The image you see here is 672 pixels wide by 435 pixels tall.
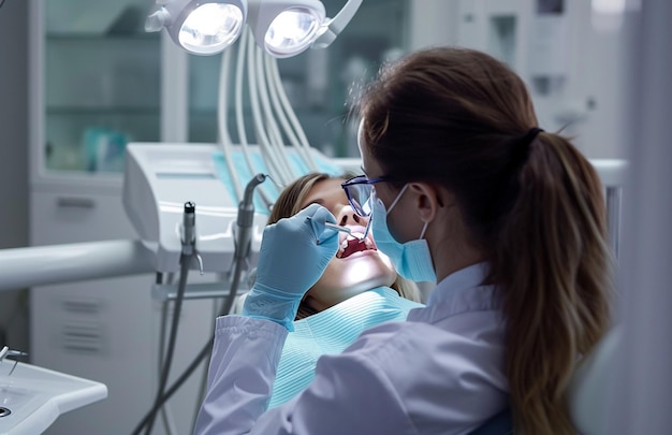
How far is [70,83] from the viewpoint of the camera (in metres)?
3.22

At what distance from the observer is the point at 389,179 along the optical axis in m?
1.07

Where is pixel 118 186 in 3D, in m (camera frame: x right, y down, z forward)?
(-0.76, -0.11, 2.97)

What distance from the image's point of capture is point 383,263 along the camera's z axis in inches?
58.4

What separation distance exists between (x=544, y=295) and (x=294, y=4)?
66 cm

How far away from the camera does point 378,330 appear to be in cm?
100

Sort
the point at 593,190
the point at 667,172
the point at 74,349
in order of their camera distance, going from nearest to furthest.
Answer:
1. the point at 667,172
2. the point at 593,190
3. the point at 74,349

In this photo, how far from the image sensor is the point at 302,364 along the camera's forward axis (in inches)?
54.1

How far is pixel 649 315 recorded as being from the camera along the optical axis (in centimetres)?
50

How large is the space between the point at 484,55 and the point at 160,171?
959 millimetres

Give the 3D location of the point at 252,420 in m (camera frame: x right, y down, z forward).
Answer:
(-0.11, 0.27, 1.11)

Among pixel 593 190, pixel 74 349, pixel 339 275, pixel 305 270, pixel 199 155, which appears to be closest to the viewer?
pixel 593 190

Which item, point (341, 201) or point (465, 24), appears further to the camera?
point (465, 24)

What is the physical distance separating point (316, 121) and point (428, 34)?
2.05 feet

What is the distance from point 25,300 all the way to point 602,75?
2362 mm

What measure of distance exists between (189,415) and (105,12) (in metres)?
1.54

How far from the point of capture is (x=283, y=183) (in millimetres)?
1775

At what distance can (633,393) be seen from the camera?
0.50m

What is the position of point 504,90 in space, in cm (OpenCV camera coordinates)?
(20, -15, 100)

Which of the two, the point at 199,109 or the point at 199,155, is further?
the point at 199,109

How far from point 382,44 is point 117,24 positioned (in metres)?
1.05

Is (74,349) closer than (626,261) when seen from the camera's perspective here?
No

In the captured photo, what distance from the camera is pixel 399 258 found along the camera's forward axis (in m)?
1.16
